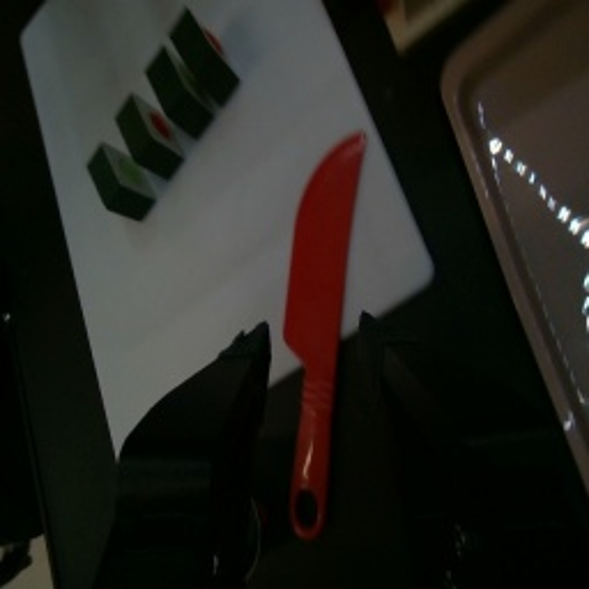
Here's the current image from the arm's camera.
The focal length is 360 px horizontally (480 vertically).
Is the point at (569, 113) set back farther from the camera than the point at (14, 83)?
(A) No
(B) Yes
A
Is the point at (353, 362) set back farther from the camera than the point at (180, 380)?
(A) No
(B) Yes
A
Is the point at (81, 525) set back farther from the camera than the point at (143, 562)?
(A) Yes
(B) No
A
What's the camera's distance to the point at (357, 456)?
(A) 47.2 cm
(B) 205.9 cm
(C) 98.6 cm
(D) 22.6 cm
D
